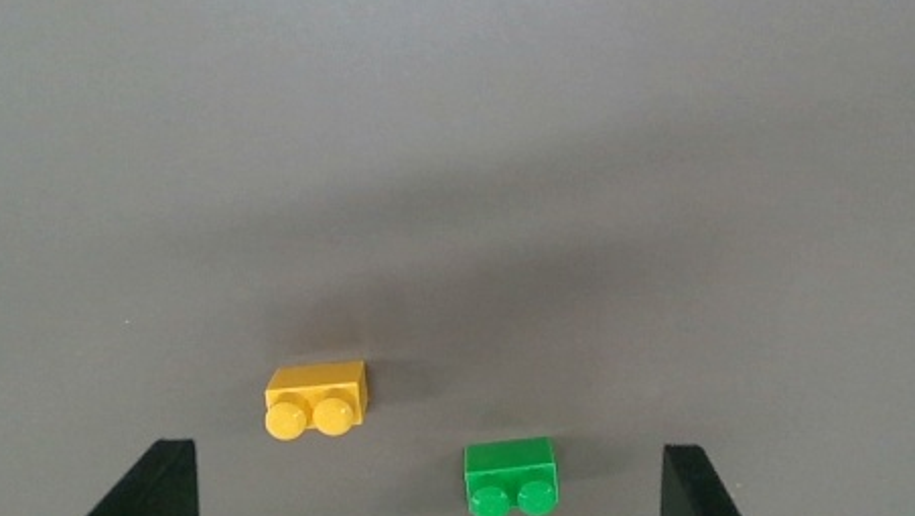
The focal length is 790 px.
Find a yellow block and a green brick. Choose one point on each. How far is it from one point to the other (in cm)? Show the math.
Yellow block: at (307, 397), depth ≈ 52.0 cm
Green brick: at (506, 474), depth ≈ 54.2 cm
Offset in the image plane ≈ 14.5 cm
Depth offset = 54.2 - 52.0 = 2.2 cm
Straight-line distance = sqrt(offset in the image plane^2 + depth offset^2) = sqrt(14.5^2 + 2.2^2) = 14.7 cm
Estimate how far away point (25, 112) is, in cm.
52.3
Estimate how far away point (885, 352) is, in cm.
57.8
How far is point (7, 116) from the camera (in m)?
0.523
